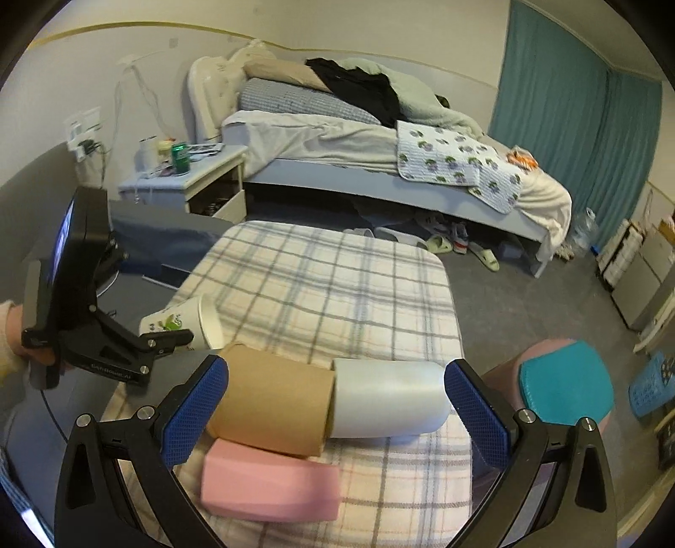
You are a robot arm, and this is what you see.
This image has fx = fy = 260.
### If I'm looking through this camera, how far away is the spot at 492,110, in cm?
184.7 centimeters.

### What's the depth to the spot at 170,130, in cm?
90.1 centimeters.

### The spot at 534,135 — depth, in cm?
187.1 centimeters.

### Find the distance between the spot at 191,307 and the camera. I need it in cm.
22.5 centimeters.

### How far does the spot at 486,408 lie from the point of view of this shot, in cm?
6.9 centimeters.

### With the spot at 379,459 as zero, what's the depth of the spot at 496,237, in cm?
128.3 centimeters.

